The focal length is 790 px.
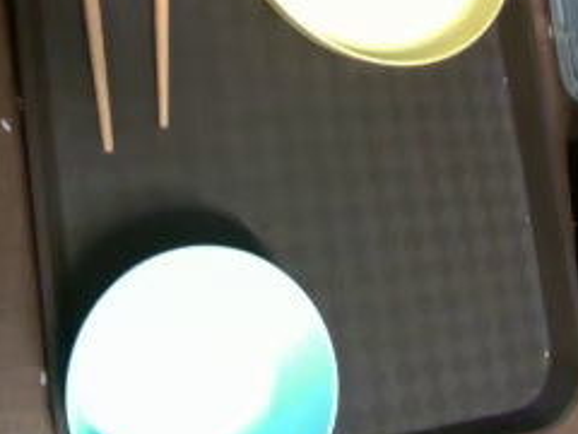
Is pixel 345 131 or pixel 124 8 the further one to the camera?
pixel 345 131

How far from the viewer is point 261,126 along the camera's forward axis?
1.324 ft

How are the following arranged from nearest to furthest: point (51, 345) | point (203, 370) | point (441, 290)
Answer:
point (51, 345)
point (203, 370)
point (441, 290)

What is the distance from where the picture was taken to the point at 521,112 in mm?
481

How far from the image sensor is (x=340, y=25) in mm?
430

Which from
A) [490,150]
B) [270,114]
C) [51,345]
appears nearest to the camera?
[51,345]

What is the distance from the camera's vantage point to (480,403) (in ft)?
1.438

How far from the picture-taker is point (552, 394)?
45.9 centimetres

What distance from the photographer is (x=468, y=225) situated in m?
0.452

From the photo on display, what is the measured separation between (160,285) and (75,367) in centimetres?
5.4

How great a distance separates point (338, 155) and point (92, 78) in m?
0.135

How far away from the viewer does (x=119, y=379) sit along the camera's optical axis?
35.0cm

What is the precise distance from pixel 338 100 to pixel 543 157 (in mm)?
139

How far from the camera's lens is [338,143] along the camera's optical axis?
42.2cm

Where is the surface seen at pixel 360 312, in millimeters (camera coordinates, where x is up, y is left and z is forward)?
(-50, -36, 414)

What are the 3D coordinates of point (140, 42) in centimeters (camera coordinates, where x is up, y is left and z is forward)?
(8.6, 7.3, 38.1)

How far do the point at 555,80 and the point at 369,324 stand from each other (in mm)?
204

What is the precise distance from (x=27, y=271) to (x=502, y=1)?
305 mm

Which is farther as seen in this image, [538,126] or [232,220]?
[538,126]

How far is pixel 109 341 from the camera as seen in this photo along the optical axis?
34.8cm

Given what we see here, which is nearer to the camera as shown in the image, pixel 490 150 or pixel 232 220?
pixel 232 220

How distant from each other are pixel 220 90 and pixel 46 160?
96mm

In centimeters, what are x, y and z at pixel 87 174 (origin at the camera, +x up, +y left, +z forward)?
(2.0, 9.5, 36.1)
